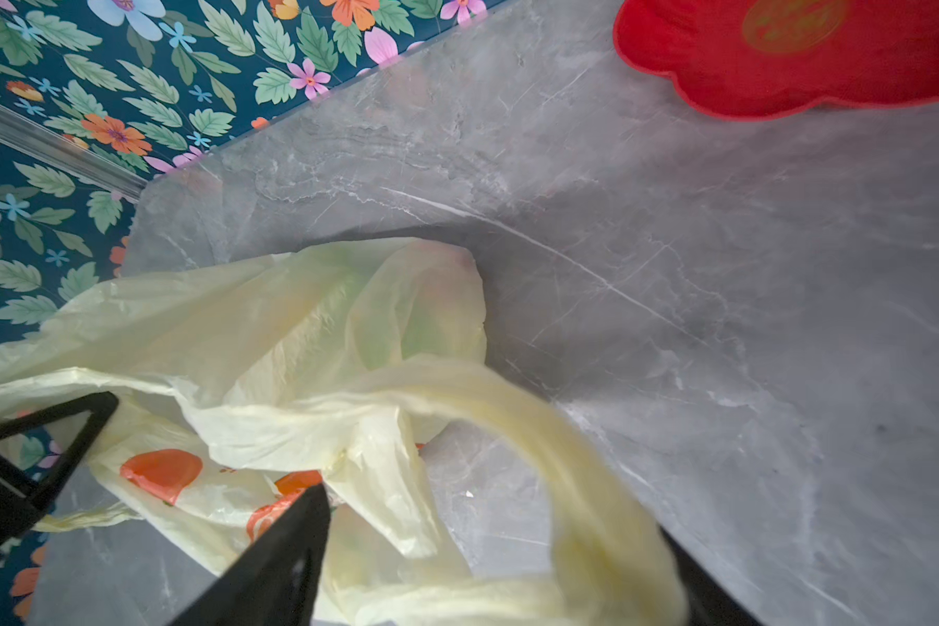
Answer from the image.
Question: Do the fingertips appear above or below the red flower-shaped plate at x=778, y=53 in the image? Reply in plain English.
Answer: The fingertips appear below the red flower-shaped plate at x=778, y=53 in the image.

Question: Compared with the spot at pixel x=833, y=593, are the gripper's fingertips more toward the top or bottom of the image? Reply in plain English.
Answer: The gripper's fingertips are closer to the top edge than the spot at pixel x=833, y=593.

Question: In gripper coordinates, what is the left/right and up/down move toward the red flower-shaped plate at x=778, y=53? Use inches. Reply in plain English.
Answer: The sideways and vertical offset from the gripper's axis to the red flower-shaped plate at x=778, y=53 is 9.7 in to the right and 5.0 in up.

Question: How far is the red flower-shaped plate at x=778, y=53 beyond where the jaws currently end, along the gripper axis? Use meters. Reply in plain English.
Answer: Only counting the approach direction, the red flower-shaped plate at x=778, y=53 is forward of the fingertip plane by 0.256 m.

